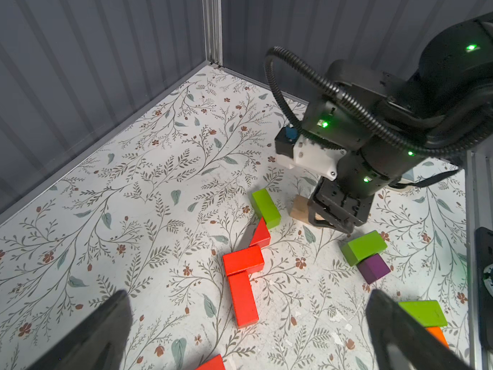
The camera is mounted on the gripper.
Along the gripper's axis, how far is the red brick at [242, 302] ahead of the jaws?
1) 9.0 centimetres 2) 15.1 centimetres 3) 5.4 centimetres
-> 2
